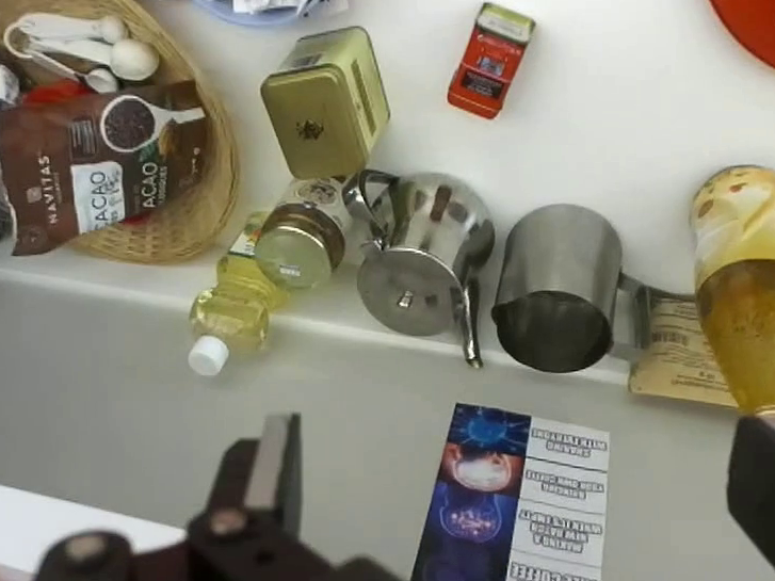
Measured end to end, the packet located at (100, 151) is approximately 0.178 m.
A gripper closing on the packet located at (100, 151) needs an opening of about 0.116 m.
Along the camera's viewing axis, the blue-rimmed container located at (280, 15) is 0.590 m out.
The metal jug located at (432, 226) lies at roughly 0.653 m from the camera.
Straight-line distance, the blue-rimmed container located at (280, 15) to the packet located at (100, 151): 0.203 m.
